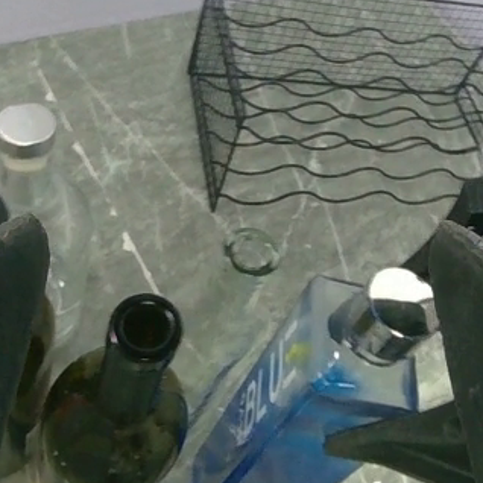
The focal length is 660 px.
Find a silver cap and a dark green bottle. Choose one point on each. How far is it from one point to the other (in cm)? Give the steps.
Silver cap: pixel (395, 307), depth ≈ 28.1 cm
Dark green bottle: pixel (128, 392), depth ≈ 27.3 cm
Offset in the image plane ≈ 11.8 cm
Depth offset = 28.1 - 27.3 = 0.8 cm
Total distance = sqrt(offset in the image plane^2 + depth offset^2) = sqrt(11.8^2 + 0.8^2) = 11.8 cm
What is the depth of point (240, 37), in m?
0.841
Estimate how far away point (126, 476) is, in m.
0.318
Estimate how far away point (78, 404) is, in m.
0.313
